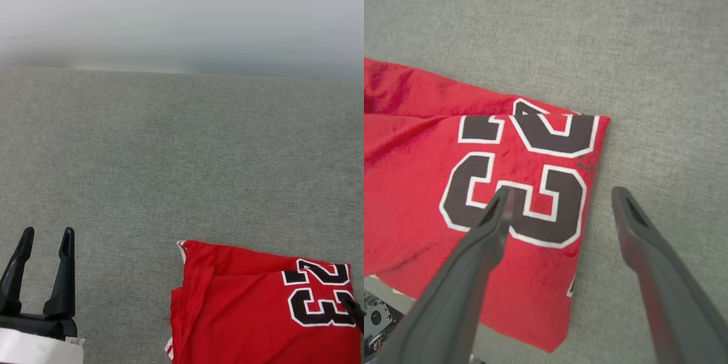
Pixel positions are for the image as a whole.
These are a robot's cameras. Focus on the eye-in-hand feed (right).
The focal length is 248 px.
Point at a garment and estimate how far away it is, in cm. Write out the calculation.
Pixel: (403, 187)
Endpoints: (408, 296), (462, 83)
Size in pixels = √((462 − 408)² + (296 − 83)²) = 220 px
Physical size ≈ 14.5 cm
Depth = focal length × physical size ÷ size in pixels = 248 × 14.5 ÷ 220 = 16.3 cm
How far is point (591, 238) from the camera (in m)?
0.154
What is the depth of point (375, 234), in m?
0.160
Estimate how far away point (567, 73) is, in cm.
16.9
